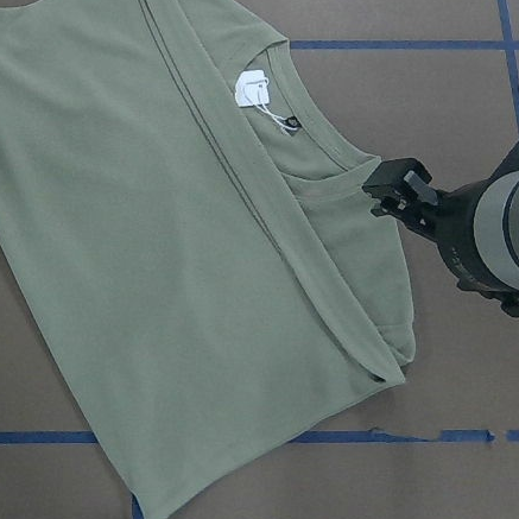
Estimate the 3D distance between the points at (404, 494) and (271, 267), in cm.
23.1
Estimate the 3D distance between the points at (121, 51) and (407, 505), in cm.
51.5
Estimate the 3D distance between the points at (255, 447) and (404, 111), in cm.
37.4
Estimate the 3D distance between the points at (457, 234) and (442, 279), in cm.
30.4
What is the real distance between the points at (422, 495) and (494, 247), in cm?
35.8
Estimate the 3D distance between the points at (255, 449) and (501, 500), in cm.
22.2
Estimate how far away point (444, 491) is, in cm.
74.4
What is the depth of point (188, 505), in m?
0.721
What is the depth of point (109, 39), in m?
0.892
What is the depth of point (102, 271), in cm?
79.5
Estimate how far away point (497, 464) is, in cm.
75.5
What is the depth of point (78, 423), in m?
0.762
